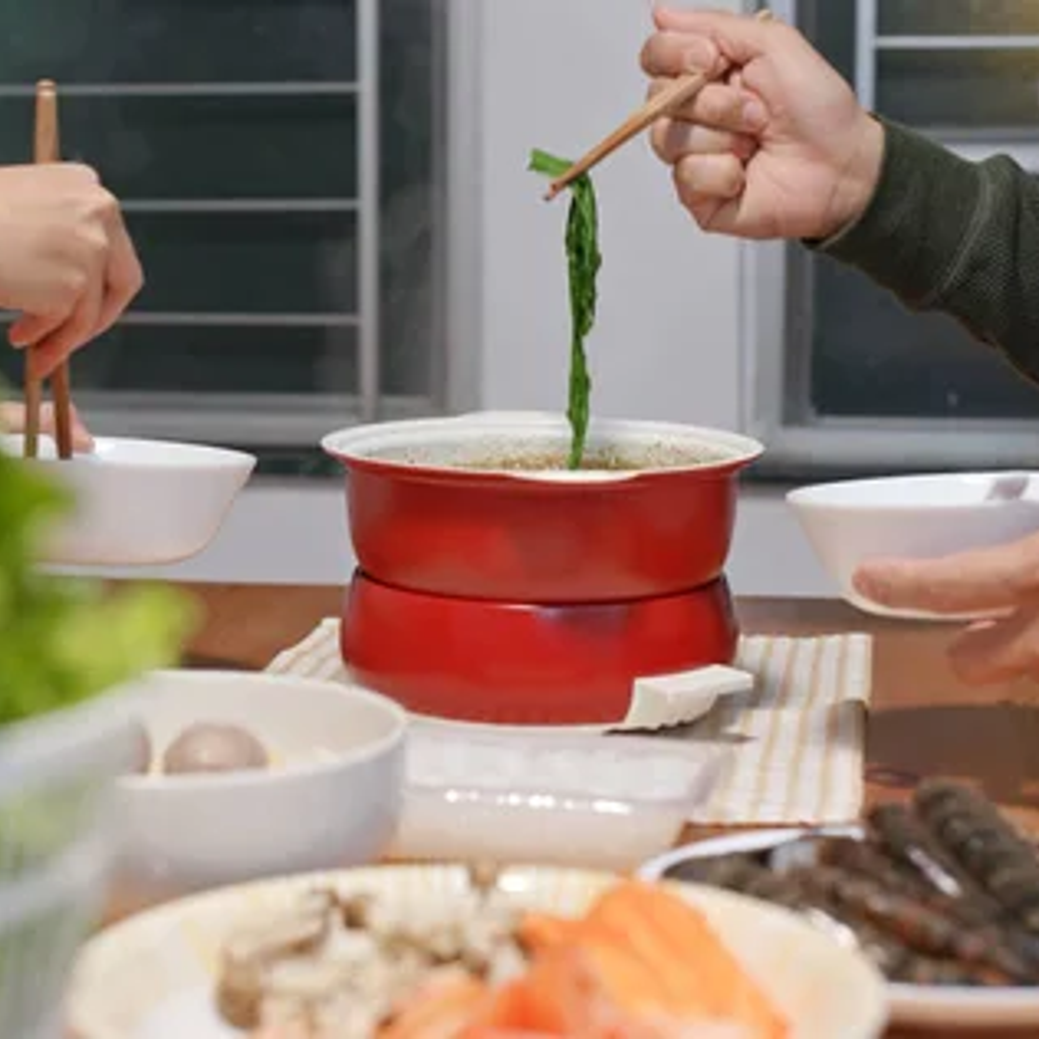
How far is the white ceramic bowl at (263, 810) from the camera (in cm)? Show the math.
Opposite edges: (119, 781), (403, 781)
Physical size ≈ 11.9 cm
Size in pixels = 403 − 119 = 284 px
Focal length ≈ 2190 px
Distance = focal length × physical size ÷ size in pixels = 2190 × 11.9 ÷ 284 = 91.8 cm
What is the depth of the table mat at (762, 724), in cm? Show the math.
Opposite edges: (265, 668), (870, 683)
Physical size ≈ 38.4 cm
Size in pixels = √((870 − 265)² + (683 − 668)²) = 605 px
Distance = focal length × physical size ÷ size in pixels = 2190 × 38.4 ÷ 605 = 139.0 cm
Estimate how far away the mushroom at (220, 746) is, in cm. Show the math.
Opposite edges: (162, 757), (266, 751)
Physical size ≈ 4.6 cm
Size in pixels = √((266 − 162)² + (757 − 751)²) = 104 px
Distance = focal length × physical size ÷ size in pixels = 2190 × 4.6 ÷ 104 = 96.9 cm
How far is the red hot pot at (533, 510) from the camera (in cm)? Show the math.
Opposite edges: (324, 452), (739, 480)
Physical size ≈ 26.4 cm
Size in pixels = √((739 − 324)² + (480 − 452)²) = 416 px
Distance = focal length × physical size ÷ size in pixels = 2190 × 26.4 ÷ 416 = 139.0 cm
